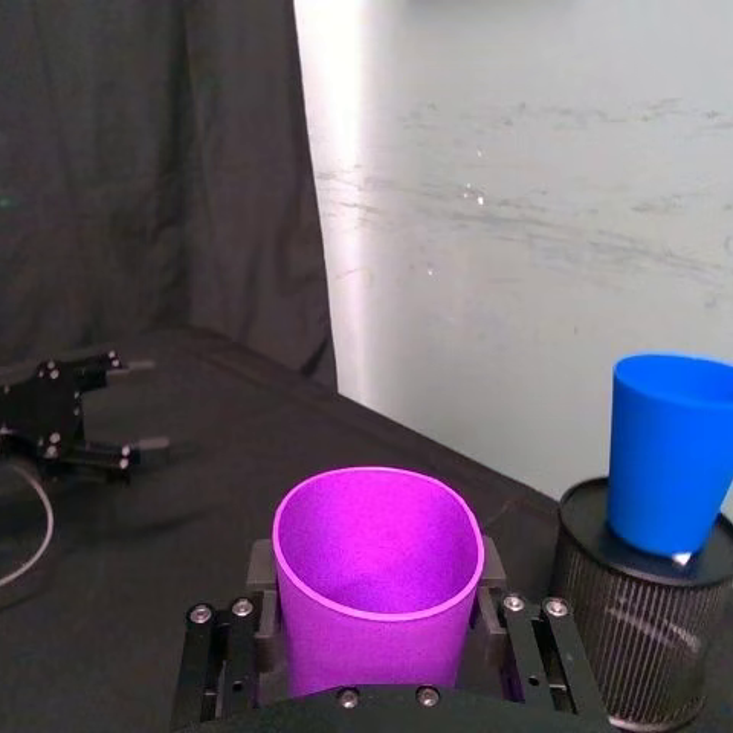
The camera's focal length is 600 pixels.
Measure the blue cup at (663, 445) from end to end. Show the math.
Actual span ≈ 9.5 cm
Edges: (623, 538), (702, 359)
Span in the image = √((702 - 623)² + (538 - 359)²) = 196 px
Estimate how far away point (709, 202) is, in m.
0.57
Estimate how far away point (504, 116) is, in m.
0.73
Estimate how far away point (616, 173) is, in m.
0.64
